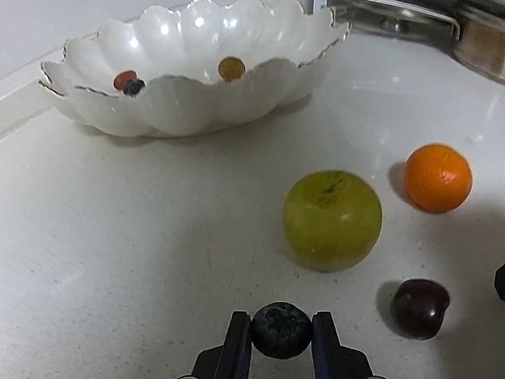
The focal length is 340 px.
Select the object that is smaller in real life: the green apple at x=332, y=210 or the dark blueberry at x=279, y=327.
the dark blueberry

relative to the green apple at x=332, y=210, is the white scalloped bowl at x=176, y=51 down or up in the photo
up

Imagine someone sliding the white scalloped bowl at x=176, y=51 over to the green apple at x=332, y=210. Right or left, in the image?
right

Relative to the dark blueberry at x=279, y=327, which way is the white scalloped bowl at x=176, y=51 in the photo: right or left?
left

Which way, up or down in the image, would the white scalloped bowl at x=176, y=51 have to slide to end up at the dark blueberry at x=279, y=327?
down

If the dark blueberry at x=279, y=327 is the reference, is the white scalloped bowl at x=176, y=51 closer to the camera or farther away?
farther

